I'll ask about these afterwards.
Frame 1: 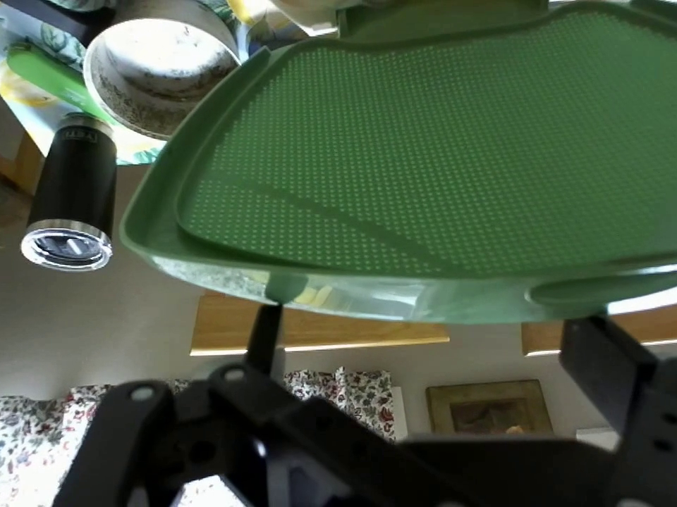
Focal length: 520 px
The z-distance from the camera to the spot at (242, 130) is 23.5 cm.
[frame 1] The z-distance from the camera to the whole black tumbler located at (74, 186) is 59.0 cm.
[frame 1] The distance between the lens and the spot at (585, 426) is 136.7 cm.
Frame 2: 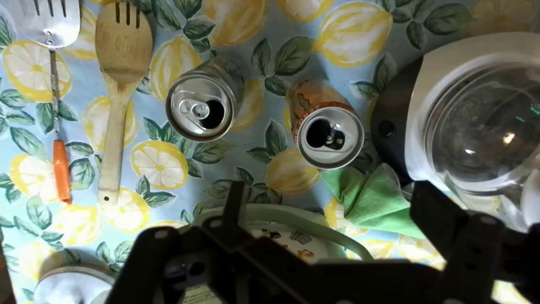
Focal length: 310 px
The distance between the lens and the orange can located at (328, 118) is 24.4 cm.
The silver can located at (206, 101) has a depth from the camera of 23.8 cm.
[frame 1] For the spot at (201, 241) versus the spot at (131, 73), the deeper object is the spot at (131, 73).
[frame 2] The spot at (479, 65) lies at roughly 32.2 cm from the camera.
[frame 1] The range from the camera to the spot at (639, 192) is 18.3 cm.
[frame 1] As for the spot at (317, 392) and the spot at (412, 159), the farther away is the spot at (317, 392).
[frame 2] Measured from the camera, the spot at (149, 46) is 36.1 cm away.
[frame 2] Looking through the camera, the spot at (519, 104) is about 28.0 cm away.
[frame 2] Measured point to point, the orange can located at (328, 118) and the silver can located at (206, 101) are 9.6 cm apart.
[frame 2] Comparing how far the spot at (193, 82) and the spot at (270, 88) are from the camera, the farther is the spot at (270, 88).
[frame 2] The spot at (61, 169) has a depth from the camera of 42.0 cm.
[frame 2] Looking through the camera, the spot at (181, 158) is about 42.2 cm away.
